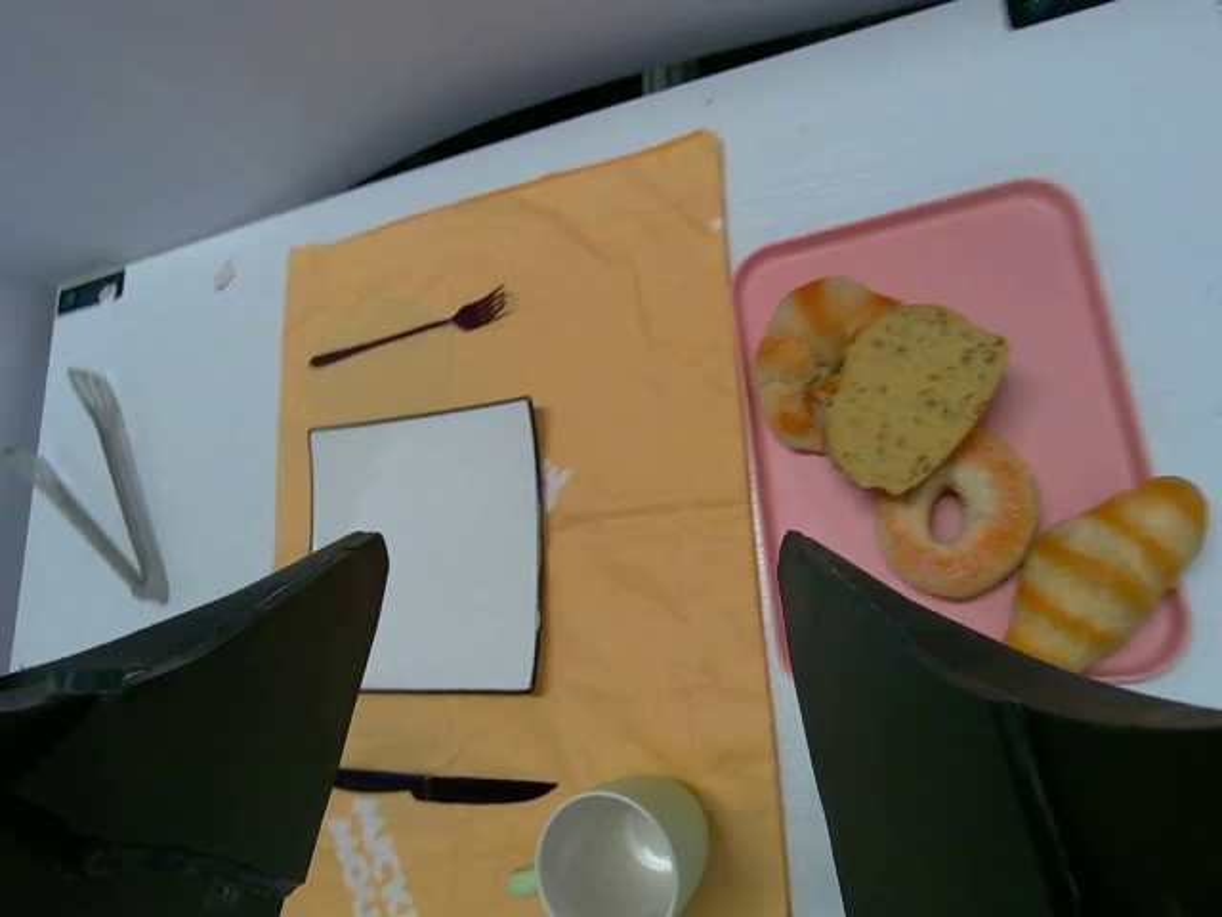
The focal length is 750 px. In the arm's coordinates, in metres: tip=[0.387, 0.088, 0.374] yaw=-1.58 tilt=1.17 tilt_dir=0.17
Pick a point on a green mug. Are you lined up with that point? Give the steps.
Green mug: at (621, 851)
Going straight down, the gripper lands at: (825, 624)
Gap right in the image ≈ -0.124 m
Gap up in the image ≈ -0.136 m
Image right, in the arm's axes = (cos(yaw), sin(yaw)) = (cos(-1.58), sin(-1.58)) = (-0.009, -1.000)
Image up, in the arm's axes = (-sin(yaw), cos(yaw)) = (1.000, -0.009)
Move = gap right × image right + gap up × image up = -0.124 × (-0.009, -1.000) + (-0.136) × (1.000, -0.009) = (-0.135, 0.125) m
Target = tip + move = (0.387, 0.088) + (-0.135, 0.125) = (0.252, 0.213) m
Distance to move = √((-0.135)² + 0.125²) = 0.184 m
Lined up (within 0.02 m)? 0.184 ≥ 0.02, so no
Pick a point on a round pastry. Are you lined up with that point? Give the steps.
Round pastry: at (986, 472)
Going straight down, the gripper lands at: (825, 624)
Gap right in the image ≈ 0.098 m
Gap up in the image ≈ 0.082 m
Image right, in the arm's axes = (cos(yaw), sin(yaw)) = (cos(-1.58), sin(-1.58)) = (-0.009, -1.000)
Image up, in the arm's axes = (-sin(yaw), cos(yaw)) = (1.000, -0.009)
Move = gap right × image right + gap up × image up = 0.098 × (-0.009, -1.000) + 0.082 × (1.000, -0.009) = (0.081, -0.099) m
Target = tip + move = (0.387, 0.088) + (0.081, -0.099) = (0.468, -0.011) m
Distance to move = √(0.081² + (-0.099)²) = 0.128 m
Lined up (within 0.02 m)? 0.128 ≥ 0.02, so no
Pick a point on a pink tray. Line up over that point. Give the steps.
Pink tray: at (999, 253)
Going straight down, the gripper lands at: (825, 624)
Gap right in the image ≈ 0.124 m
Gap up in the image ≈ 0.232 m
Image right, in the arm's axes = (cos(yaw), sin(yaw)) = (cos(-1.58), sin(-1.58)) = (-0.009, -1.000)
Image up, in the arm's axes = (-sin(yaw), cos(yaw)) = (1.000, -0.009)
Move = gap right × image right + gap up × image up = 0.124 × (-0.009, -1.000) + 0.232 × (1.000, -0.009) = (0.231, -0.126) m
Target = tip + move = (0.387, 0.088) + (0.231, -0.126) = (0.618, -0.038) m
Distance to move = √(0.231² + (-0.126)²) = 0.263 m
Lined up before moving (within 0.02 m)? 0.263 ≥ 0.02, so no
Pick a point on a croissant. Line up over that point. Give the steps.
Croissant: at (1096, 572)
Going straight down, the gripper lands at: (825, 624)
Gap right in the image ≈ 0.145 m
Gap up in the image ≈ 0.023 m
Image right, in the arm's axes = (cos(yaw), sin(yaw)) = (cos(-1.58), sin(-1.58)) = (-0.009, -1.000)
Image up, in the arm's axes = (-sin(yaw), cos(yaw)) = (1.000, -0.009)
Move = gap right × image right + gap up × image up = 0.145 × (-0.009, -1.000) + 0.023 × (1.000, -0.009) = (0.022, -0.145) m
Target = tip + move = (0.387, 0.088) + (0.022, -0.145) = (0.409, -0.057) m
Distance to move = √(0.022² + (-0.145)²) = 0.147 m
Lined up before moving (within 0.02 m)? 0.147 ≥ 0.02, so no
